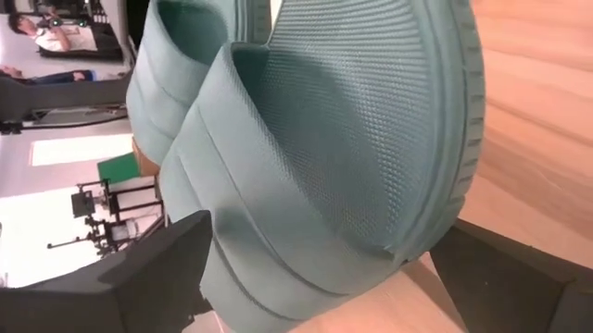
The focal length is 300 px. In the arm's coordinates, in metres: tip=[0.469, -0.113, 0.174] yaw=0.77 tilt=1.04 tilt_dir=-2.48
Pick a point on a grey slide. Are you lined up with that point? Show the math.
Grey slide: at (178, 68)
Spot straight below the gripper: (322, 220)
Gap right in the picture ≈ -0.086 m
Gap up in the picture ≈ 0.055 m
Picture right, in the arm's axes = (cos(yaw), sin(yaw)) = (cos(0.77), sin(0.77)) = (0.718, 0.696)
Picture up, in the arm's axes = (-sin(yaw), cos(yaw)) = (-0.696, 0.718)
Move = gap right * picture right + gap up * picture up = -0.086 * (0.718, 0.696) + 0.055 * (-0.696, 0.718) = (-0.100, -0.020) m
Target = tip + move = (0.469, -0.113) + (-0.100, -0.020) = (0.369, -0.133) m
Length of the move = sqrt((-0.100)^2 + (-0.020)^2) = 0.102 m
Lined up (within 0.02 m)? 0.102 >= 0.02, so no
